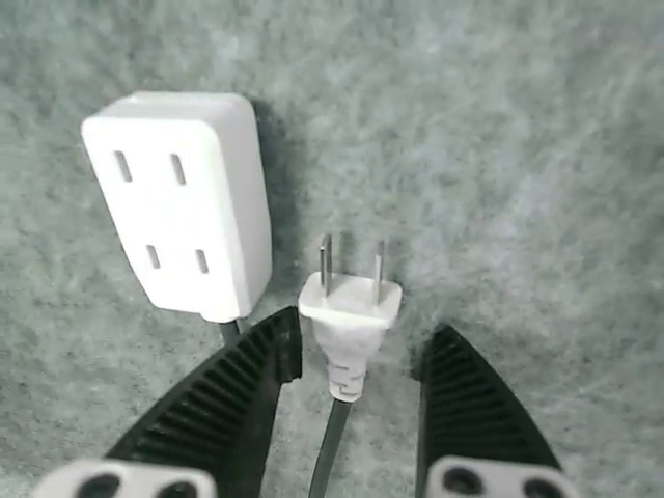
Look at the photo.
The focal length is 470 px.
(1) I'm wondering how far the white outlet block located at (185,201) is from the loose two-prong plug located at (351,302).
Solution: Approx. 4.3 centimetres.
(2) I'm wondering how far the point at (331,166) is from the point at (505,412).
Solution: Approx. 6.3 centimetres.
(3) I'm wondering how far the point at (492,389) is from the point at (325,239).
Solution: Approx. 4.9 centimetres.
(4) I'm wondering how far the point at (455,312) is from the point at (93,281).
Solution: Approx. 10.5 centimetres.
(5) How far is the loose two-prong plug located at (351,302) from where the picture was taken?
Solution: Approx. 10.9 centimetres.
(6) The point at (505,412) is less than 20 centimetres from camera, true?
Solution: Yes.
